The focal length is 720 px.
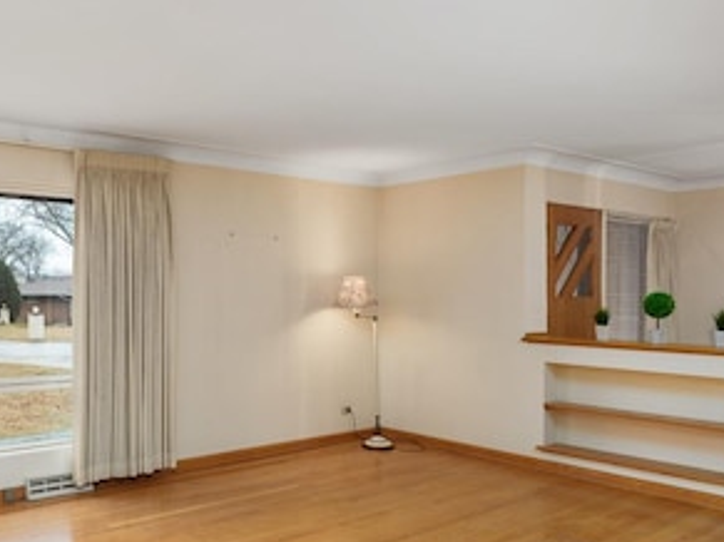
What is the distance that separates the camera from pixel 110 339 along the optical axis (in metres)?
4.78

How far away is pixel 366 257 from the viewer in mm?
6942

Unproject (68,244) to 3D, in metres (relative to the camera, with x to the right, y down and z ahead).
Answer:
(-2.11, -0.19, 4.86)

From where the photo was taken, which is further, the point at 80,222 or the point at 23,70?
the point at 80,222

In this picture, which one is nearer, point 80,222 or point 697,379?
point 80,222

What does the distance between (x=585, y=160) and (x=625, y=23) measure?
3.40m

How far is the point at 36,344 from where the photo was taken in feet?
15.3

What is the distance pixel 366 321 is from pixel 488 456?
159 cm

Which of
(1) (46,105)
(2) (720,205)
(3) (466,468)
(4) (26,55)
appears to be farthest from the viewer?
(2) (720,205)

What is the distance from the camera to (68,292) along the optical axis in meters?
4.84

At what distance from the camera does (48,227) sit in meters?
4.77

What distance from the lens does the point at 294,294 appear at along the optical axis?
623 centimetres

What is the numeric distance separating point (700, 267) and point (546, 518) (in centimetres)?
426

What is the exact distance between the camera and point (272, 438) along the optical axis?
19.7ft

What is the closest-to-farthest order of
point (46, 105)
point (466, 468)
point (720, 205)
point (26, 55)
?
point (26, 55), point (46, 105), point (466, 468), point (720, 205)

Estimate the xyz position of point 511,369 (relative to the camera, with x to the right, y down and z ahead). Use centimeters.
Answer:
(113, 81, 622)

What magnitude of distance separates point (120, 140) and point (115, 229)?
2.23 feet

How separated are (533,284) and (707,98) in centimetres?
194

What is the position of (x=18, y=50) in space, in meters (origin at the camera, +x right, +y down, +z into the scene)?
(-1.60, -1.04, 3.14)

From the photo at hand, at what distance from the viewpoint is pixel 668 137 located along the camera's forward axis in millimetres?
5889

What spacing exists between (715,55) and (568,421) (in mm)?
3243

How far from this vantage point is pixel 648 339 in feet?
25.6

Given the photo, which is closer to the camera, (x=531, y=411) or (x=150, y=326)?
(x=150, y=326)
